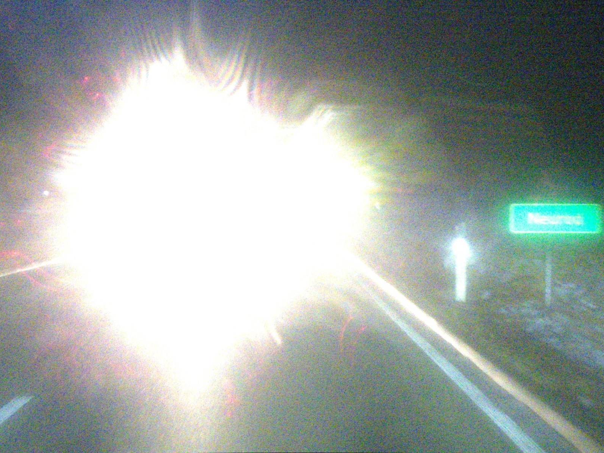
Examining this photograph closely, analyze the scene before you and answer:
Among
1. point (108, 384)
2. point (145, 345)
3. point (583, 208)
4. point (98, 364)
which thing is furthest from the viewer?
point (583, 208)

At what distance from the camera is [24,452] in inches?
308

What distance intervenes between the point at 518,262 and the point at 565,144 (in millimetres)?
1507

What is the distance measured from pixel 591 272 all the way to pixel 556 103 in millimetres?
2056

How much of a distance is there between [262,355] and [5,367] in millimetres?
2457

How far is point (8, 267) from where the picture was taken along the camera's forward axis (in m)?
27.6

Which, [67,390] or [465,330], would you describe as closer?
[67,390]

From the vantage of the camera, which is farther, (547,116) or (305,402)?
(547,116)

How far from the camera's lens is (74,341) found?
13832mm

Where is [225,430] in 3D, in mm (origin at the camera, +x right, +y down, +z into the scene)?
(-499, 1336, 8507)

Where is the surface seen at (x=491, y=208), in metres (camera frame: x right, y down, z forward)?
(2.28, -0.22, 15.57)

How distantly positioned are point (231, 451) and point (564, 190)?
8716 mm

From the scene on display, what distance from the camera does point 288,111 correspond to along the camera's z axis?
66.3m

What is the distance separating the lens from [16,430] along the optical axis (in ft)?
28.1

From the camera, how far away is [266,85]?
66097mm

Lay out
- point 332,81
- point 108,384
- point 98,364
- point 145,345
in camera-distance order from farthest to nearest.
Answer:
point 332,81 > point 145,345 > point 98,364 > point 108,384

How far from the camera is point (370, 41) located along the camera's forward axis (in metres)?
65.8

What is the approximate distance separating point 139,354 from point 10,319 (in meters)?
4.50

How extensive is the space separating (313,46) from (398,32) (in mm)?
4348

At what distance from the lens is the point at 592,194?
15.5 m

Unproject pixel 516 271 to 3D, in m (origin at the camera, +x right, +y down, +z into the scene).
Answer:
(2.59, 0.54, 15.62)

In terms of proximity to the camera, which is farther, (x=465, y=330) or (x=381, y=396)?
(x=465, y=330)

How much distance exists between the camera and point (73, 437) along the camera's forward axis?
26.8ft
